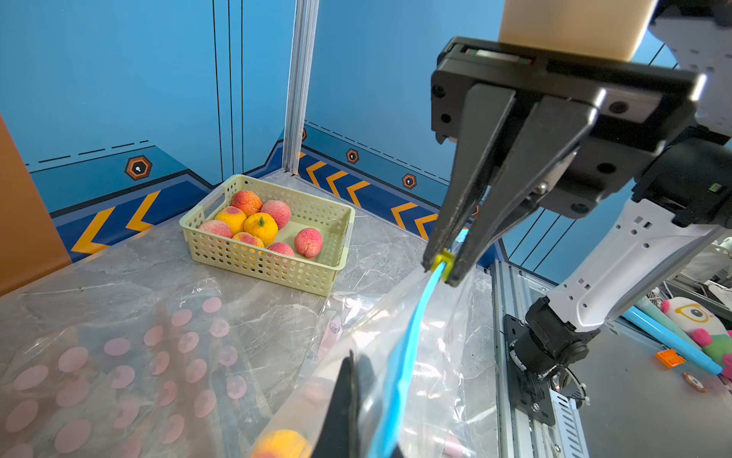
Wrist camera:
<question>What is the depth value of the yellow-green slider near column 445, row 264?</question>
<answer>approximately 116 millimeters</answer>
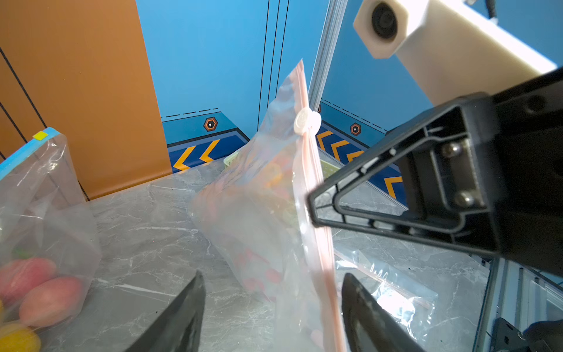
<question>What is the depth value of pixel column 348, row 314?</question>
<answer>approximately 89 millimeters</answer>
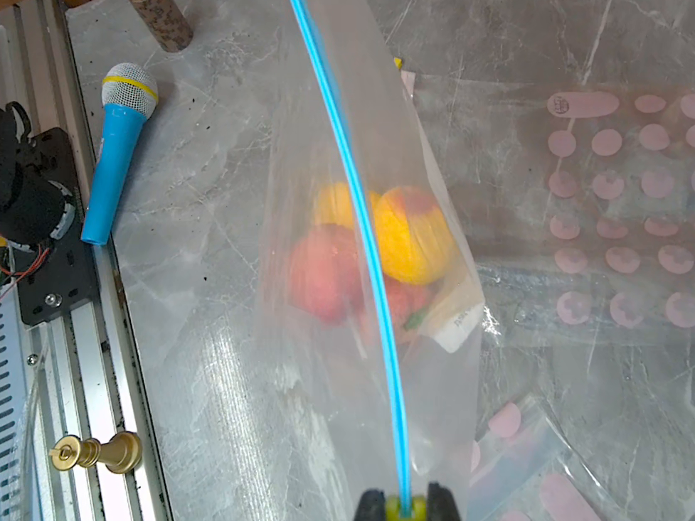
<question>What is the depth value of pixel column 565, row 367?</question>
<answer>approximately 375 millimeters</answer>
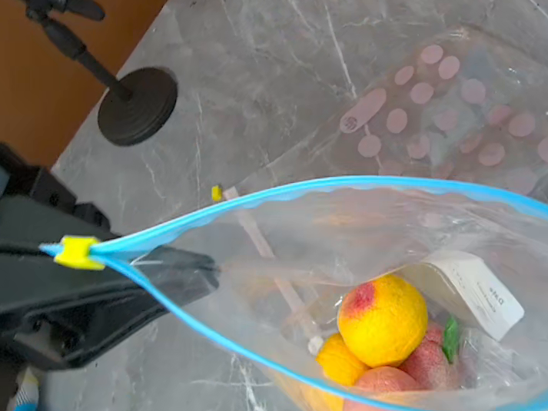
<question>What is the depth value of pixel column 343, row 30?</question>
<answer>approximately 661 millimeters</answer>
